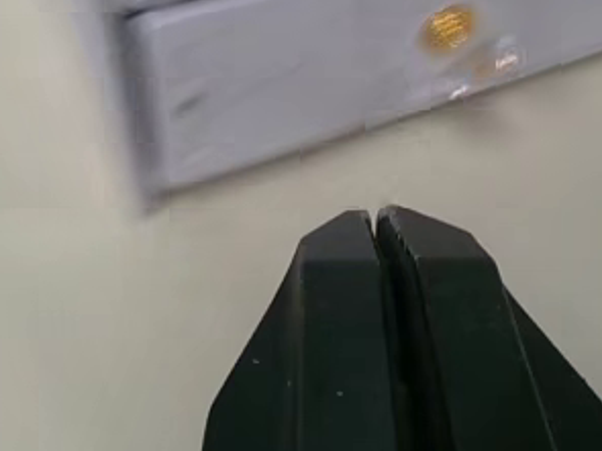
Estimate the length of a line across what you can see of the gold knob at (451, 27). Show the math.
Real size ≈ 1.4 cm
Edges: (423, 42), (474, 16)
Apparent size = √((474 - 423)² + (42 - 16)²) = 57 px
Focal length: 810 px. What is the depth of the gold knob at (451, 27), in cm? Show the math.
Depth = focal length · real size / apparent size = 810 · 1.4 / 57 = 19.9 cm
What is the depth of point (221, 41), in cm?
17.3
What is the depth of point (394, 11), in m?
0.184
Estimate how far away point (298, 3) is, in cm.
17.2
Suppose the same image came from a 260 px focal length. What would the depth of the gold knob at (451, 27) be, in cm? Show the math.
Depth = focal length · real size / apparent size = 260 · 1.4 / 57 = 6.4 cm
